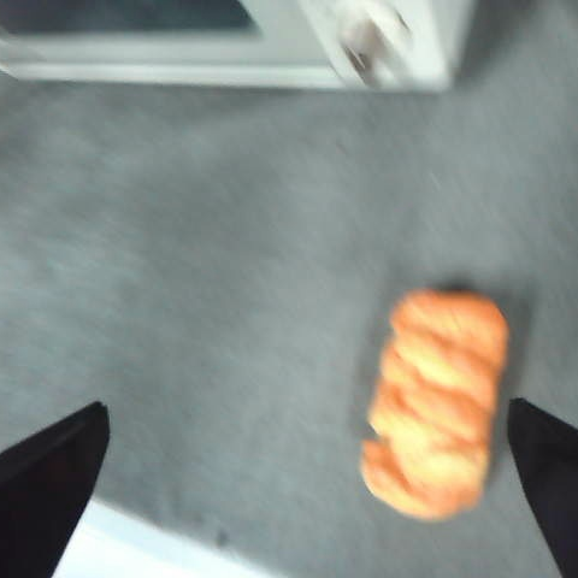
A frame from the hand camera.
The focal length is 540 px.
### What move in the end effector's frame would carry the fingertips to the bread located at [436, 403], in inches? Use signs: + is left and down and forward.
-2.4, 2.9, 4.6

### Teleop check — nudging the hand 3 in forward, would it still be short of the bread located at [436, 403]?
Yes

